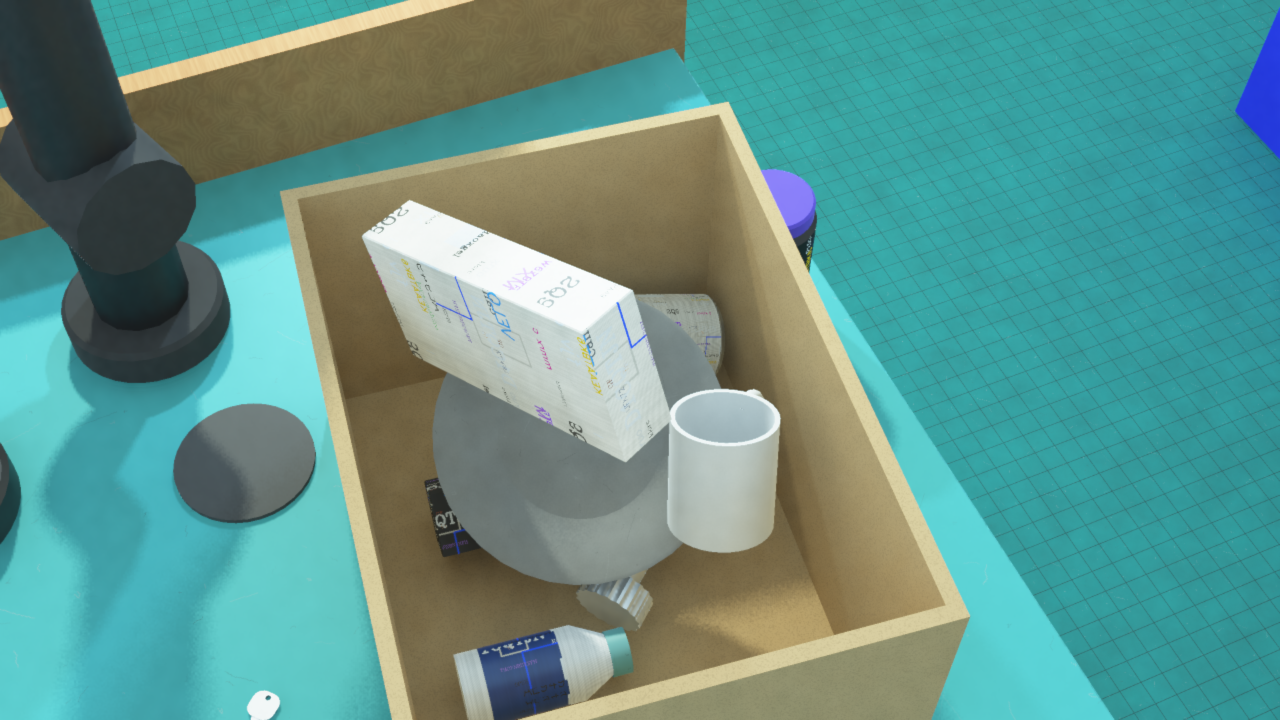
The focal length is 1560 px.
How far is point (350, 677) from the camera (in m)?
1.028
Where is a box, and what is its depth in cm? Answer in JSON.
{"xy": [522, 327], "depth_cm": 86.5}
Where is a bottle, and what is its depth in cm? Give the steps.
Pixel: (540, 671)
Opposite edges: (462, 692), (629, 649)
Apparent size = √((629 - 462)² + (692 - 649)²) = 172 px
True size ≈ 10.9 cm
Depth = focal length · true size / apparent size = 1560 · 10.9 / 172 = 98.9 cm
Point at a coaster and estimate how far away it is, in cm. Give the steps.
Pixel: (244, 463)
Opposite edges: (176, 486), (312, 440)
Apparent size = √((312 - 176)² + (486 - 440)²) = 144 px
True size ≈ 10.0 cm
Depth = focal length · true size / apparent size = 1560 · 10.0 / 144 = 108.3 cm
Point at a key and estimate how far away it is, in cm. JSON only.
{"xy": [263, 706], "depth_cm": 101.2}
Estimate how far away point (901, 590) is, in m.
0.885
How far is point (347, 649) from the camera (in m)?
1.040
